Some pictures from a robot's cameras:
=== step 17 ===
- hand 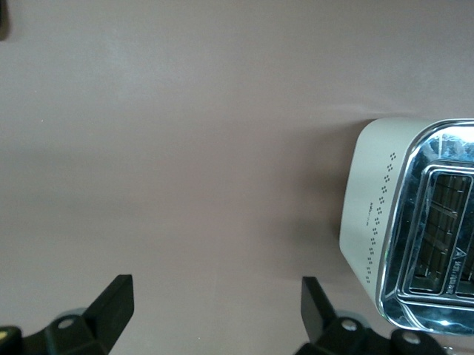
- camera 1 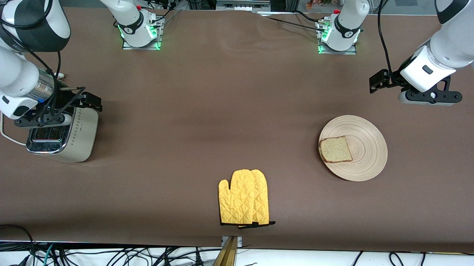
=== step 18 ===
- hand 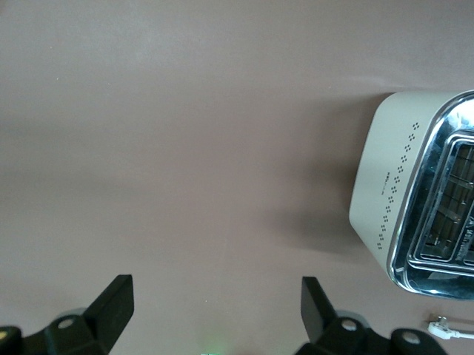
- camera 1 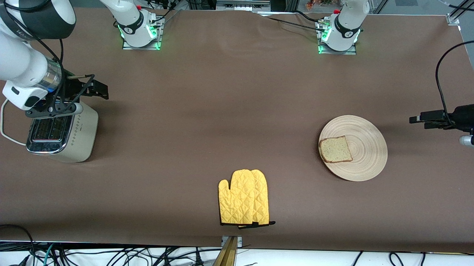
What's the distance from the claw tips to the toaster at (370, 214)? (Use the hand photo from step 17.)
The toaster at (370, 214) is 27.1 cm away.
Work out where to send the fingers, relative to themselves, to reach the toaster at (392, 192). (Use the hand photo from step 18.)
To get to the toaster at (392, 192): 20.5 cm to the right, 1.9 cm up and 19.6 cm forward.
